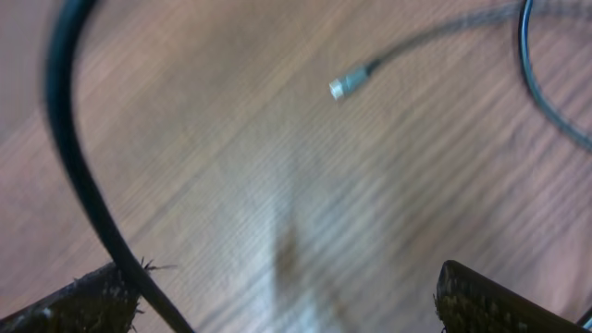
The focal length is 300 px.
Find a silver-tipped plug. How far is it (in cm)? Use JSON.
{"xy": [344, 86], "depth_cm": 21.4}
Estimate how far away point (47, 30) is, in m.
0.26
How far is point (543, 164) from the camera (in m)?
0.18
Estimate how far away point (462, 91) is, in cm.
19.6
